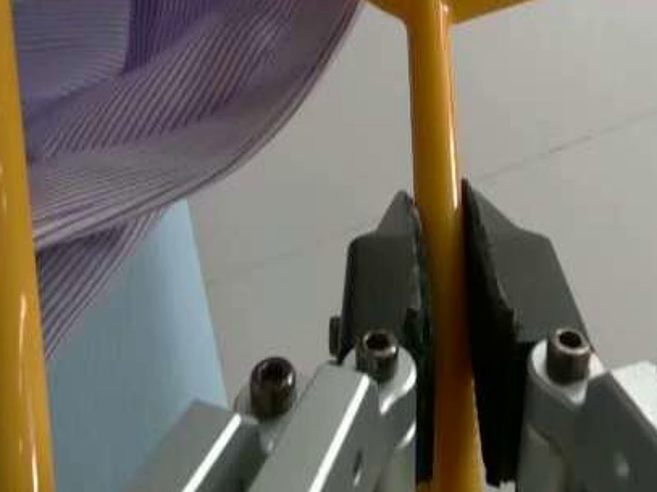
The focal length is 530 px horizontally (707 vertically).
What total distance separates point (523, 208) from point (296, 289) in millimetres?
290

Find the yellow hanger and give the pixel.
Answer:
(436,247)

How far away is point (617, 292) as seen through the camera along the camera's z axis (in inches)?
23.92

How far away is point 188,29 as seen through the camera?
18.6cm

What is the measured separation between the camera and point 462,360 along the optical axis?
116 mm

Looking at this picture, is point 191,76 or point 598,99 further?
point 598,99

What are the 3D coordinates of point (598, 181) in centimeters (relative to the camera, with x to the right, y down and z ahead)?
(35.0, -6.3, 64.2)

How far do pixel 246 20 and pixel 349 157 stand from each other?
50.8 centimetres

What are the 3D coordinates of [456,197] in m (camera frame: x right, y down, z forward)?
(0.032, -0.009, 0.128)

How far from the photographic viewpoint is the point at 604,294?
1.992 ft

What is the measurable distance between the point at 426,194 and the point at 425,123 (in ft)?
0.048

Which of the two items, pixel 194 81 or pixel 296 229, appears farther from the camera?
pixel 296 229

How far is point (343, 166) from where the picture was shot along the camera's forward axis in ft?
2.235

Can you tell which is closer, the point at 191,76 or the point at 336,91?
the point at 191,76

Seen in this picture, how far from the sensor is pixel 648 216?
627mm

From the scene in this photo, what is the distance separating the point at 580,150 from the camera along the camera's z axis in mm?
651

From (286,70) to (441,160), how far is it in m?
0.070

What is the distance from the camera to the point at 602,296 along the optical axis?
0.607 m
